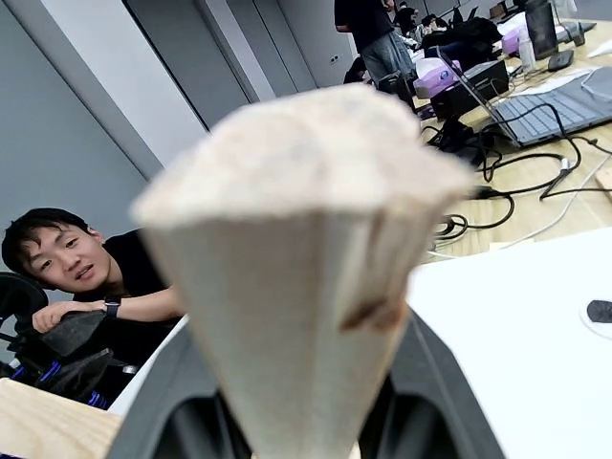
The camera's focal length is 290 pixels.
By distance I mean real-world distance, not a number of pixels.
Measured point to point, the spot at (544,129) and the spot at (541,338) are 480mm apart.
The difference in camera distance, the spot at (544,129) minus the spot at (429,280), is 155mm.
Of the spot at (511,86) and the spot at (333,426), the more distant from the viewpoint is the spot at (511,86).
